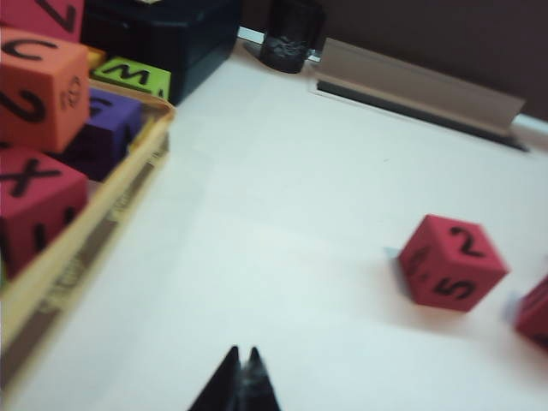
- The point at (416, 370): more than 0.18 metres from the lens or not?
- Yep.
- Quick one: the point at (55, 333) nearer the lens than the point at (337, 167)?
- Yep.
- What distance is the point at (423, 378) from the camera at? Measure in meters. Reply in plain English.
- I'd say 0.251 metres.
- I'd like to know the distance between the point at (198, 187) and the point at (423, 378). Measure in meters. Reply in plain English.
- approx 0.223 metres
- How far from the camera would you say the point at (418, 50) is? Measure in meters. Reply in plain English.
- Depth: 0.665 metres.
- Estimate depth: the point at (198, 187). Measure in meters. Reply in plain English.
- Its depth is about 0.334 metres.
